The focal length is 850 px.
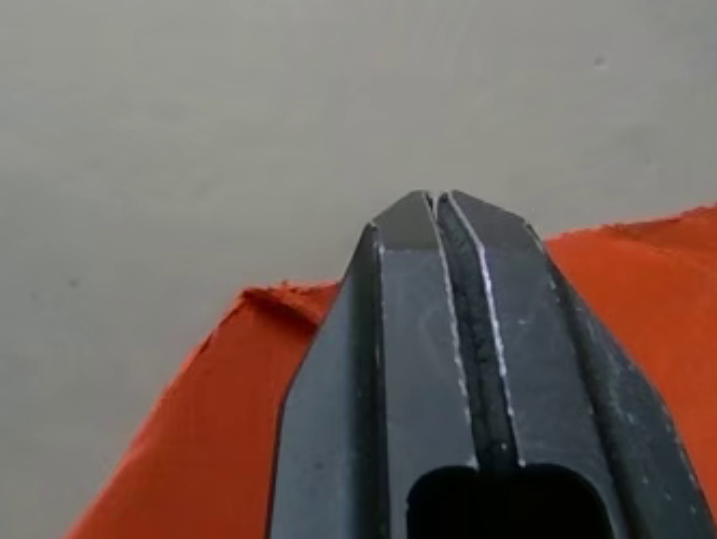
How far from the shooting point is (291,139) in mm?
123

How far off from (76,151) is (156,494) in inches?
2.16

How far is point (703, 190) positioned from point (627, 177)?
0.012 meters

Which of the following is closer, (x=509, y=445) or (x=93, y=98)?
(x=509, y=445)

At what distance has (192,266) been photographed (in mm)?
112

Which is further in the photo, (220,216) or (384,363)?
(220,216)

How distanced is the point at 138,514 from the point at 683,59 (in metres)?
0.108

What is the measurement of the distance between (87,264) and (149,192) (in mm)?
13

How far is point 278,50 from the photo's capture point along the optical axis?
0.131 metres

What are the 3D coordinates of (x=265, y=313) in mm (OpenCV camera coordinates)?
(-11, 5, 103)

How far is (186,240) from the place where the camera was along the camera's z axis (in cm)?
11.4

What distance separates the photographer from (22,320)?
0.350ft

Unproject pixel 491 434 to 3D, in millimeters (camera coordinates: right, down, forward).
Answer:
(10, 12, 63)

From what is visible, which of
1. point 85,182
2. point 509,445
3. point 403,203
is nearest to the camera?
point 509,445

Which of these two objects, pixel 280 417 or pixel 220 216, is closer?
pixel 280 417

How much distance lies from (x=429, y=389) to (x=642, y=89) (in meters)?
0.088

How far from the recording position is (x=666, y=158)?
12.9 centimetres

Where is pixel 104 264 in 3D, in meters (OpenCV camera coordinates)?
(-0.033, -0.001, 0.111)

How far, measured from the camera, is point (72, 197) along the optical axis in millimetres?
116

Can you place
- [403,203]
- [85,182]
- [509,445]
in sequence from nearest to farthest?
[509,445]
[403,203]
[85,182]

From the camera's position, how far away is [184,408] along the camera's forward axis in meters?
0.095

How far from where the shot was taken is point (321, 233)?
4.54 inches

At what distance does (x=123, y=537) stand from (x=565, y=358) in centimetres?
4.5
